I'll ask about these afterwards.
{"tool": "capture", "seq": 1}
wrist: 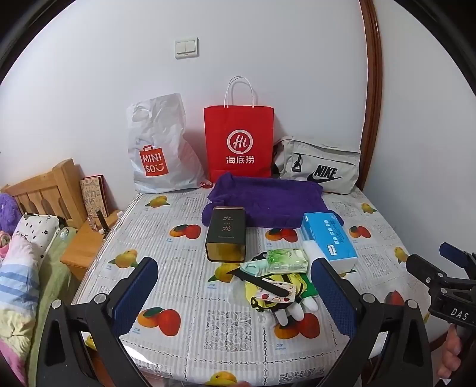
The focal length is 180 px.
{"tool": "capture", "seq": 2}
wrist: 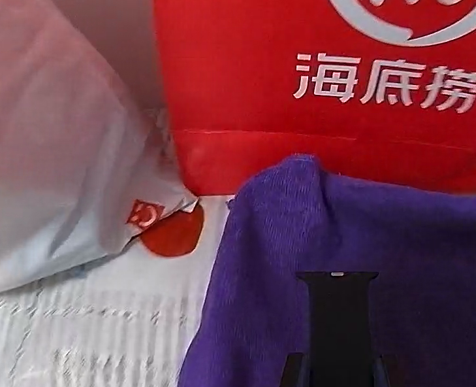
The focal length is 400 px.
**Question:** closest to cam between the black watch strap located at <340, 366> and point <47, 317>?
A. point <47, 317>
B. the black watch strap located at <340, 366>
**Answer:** B

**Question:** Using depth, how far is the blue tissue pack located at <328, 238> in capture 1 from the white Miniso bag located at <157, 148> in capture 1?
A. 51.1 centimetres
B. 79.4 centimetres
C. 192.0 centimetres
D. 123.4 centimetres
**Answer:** A

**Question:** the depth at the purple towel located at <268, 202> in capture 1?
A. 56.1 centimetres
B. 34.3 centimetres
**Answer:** A

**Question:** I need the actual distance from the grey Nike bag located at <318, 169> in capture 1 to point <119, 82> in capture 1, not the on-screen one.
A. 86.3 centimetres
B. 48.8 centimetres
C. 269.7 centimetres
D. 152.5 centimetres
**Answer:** A

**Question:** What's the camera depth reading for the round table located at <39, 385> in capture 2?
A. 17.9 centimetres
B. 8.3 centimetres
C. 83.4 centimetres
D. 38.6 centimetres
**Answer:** A

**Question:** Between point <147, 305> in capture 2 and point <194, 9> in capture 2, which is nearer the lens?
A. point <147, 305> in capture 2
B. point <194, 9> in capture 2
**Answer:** B

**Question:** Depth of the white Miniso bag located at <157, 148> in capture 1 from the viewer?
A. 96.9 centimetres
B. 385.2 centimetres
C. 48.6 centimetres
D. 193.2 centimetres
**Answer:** C

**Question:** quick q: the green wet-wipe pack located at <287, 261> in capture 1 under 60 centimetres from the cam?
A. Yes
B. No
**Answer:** A

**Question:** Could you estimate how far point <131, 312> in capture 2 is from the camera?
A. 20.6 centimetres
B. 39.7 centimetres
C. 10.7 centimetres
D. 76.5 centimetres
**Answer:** A

